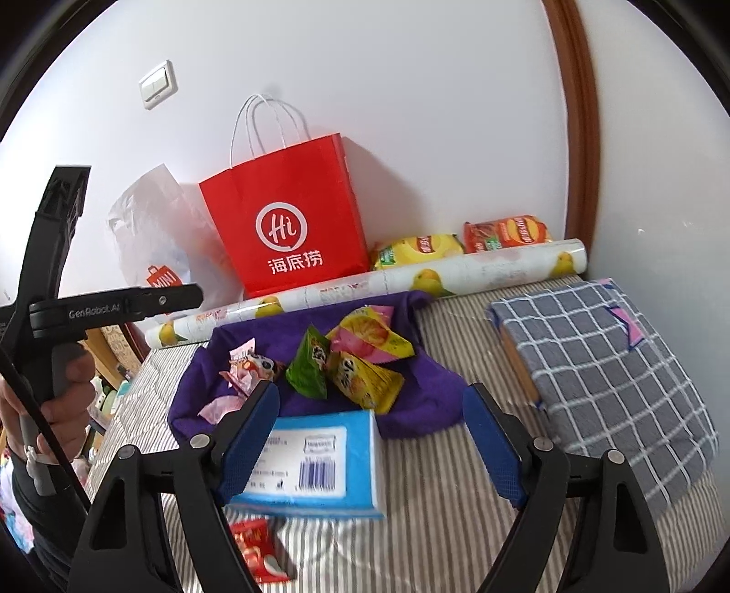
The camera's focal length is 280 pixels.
[request] Would a 20 mm slot accommodate the yellow packet at pixel <373, 387> widthwise?
[reply] No
[request] what is distance of the yellow packet at pixel <373, 387> to the camera
Answer in mm.
[reply] 283 mm
[request] Can you estimate how long the yellow packet at pixel <373, 387> is, in mm?
[reply] 83 mm
[request] Out of the blue tissue pack and the green snack bag, which one is the farther away?
[reply] The green snack bag
